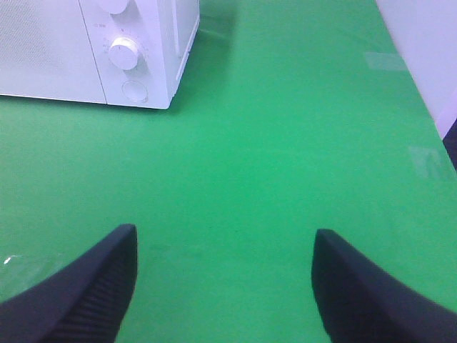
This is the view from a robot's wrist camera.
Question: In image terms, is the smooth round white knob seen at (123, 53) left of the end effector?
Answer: yes

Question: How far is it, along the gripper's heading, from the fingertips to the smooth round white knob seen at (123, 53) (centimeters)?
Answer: 35.9

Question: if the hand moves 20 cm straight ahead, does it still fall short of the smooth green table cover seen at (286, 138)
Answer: yes

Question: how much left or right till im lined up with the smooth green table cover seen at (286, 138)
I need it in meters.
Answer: right: 0.091

